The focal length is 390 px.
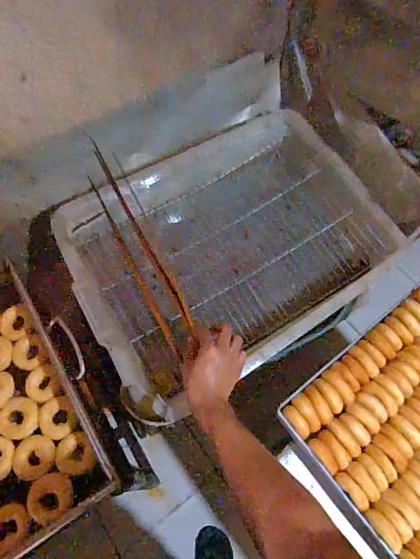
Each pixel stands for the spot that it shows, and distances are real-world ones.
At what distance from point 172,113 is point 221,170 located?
179 millimetres

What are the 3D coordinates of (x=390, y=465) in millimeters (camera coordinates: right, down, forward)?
(325, 335, 700)

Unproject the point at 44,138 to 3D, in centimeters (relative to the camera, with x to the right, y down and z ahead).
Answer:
(-33.9, -29.0, 79.3)

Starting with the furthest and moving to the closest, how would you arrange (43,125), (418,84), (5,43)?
(418,84) > (43,125) > (5,43)

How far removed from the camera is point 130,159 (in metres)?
0.89

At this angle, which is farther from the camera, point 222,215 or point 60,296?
point 222,215

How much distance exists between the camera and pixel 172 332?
28.54 inches

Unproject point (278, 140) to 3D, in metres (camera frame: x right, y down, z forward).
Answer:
(0.172, -0.348, 0.955)

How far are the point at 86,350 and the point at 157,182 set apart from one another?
1.437 ft

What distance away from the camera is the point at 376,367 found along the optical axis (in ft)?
2.58

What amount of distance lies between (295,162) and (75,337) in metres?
0.65

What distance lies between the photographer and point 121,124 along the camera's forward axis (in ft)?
2.79

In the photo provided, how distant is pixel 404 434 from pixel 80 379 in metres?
0.60

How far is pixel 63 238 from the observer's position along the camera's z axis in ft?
2.48

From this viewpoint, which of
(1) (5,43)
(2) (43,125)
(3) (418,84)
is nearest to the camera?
(1) (5,43)

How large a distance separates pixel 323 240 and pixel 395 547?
602mm

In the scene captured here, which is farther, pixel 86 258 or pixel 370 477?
pixel 86 258

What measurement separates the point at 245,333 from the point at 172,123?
51.9cm

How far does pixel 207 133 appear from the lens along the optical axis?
95.8 cm

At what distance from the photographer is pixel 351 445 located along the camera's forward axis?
2.346 feet

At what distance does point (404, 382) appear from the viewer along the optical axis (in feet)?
2.54

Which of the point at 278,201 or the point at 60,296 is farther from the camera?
the point at 278,201

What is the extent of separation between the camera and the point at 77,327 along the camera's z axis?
718mm
